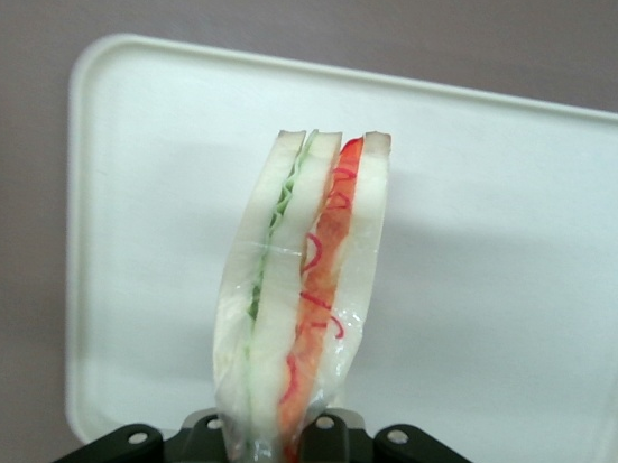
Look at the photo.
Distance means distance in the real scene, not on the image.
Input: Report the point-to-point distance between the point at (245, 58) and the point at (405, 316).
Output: 7.2 inches
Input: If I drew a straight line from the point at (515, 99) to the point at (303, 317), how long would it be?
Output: 7.9 inches
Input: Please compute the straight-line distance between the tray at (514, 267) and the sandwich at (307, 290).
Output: 7.6 inches
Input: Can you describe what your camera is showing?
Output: A black gripper holds a sandwich in clear wrapping, with green and orange-red layers between white bread, above a white tray on a grayish-brown surface.
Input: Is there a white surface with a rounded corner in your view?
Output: Yes, a white tray-like surface with a rounded corner is in view.
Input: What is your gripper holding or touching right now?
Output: A wrapped sandwich.
